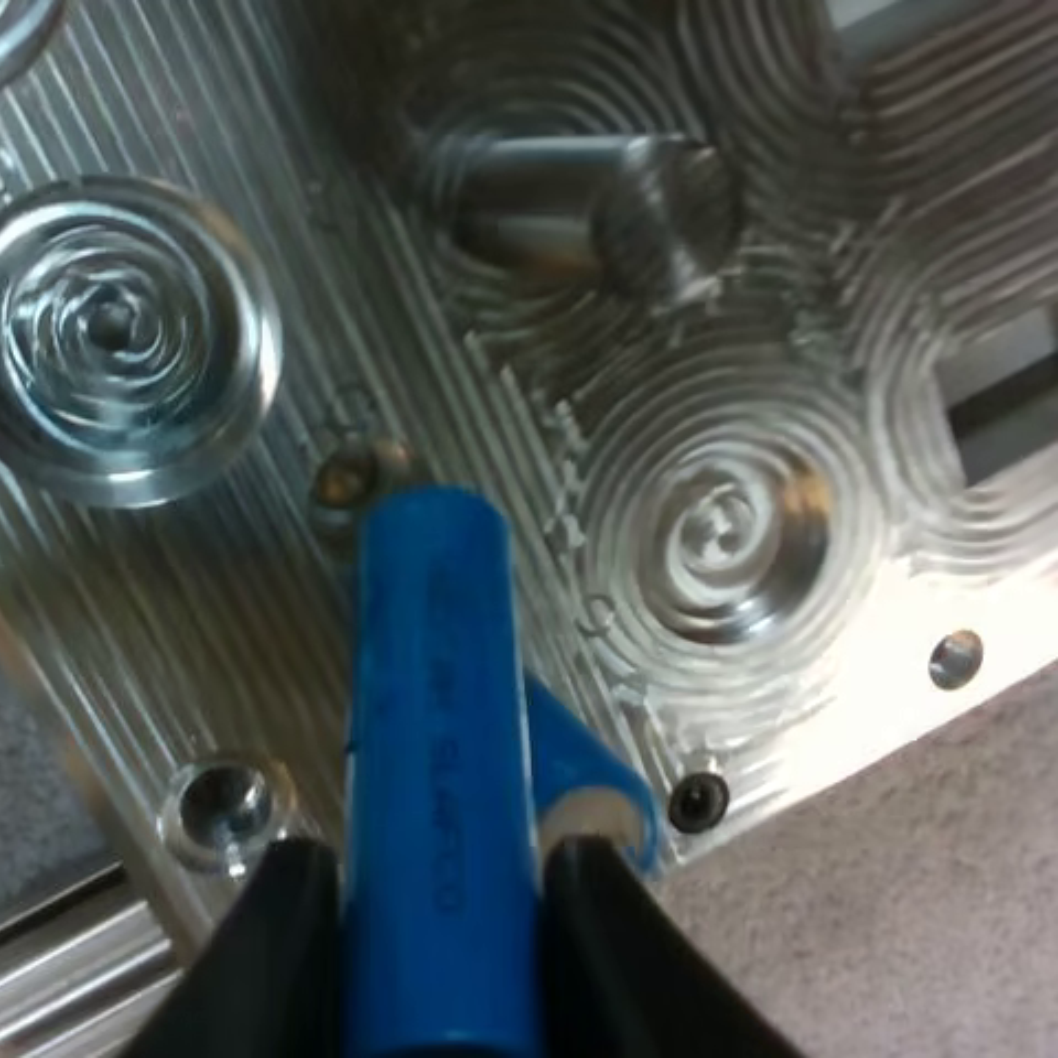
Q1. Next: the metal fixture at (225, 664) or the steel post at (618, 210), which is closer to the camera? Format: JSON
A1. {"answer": "steel post"}

